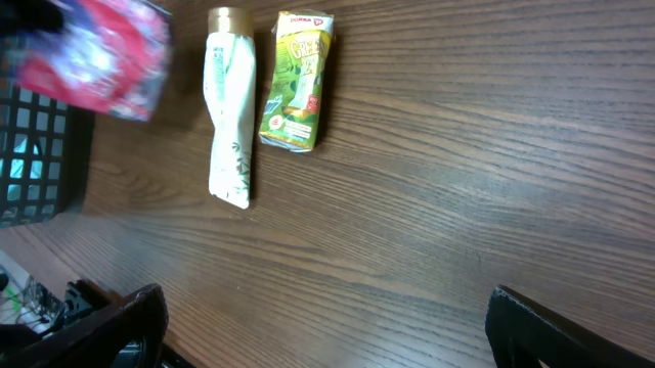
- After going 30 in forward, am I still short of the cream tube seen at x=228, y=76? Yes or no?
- No.
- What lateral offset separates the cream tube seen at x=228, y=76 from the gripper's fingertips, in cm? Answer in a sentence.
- The sideways correction needed to align the end effector with the cream tube seen at x=228, y=76 is 10.4 cm to the left.
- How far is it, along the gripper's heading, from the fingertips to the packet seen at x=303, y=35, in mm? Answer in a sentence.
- In the pointing direction, the distance still to close between the jaws and the packet seen at x=303, y=35 is 269 mm.
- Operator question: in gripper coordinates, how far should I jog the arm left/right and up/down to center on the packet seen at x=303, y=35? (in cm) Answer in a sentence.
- In the end effector's frame, pointing the fingers straight at the packet seen at x=303, y=35 calls for a shift of 2.2 cm to the left and 6.8 cm up.
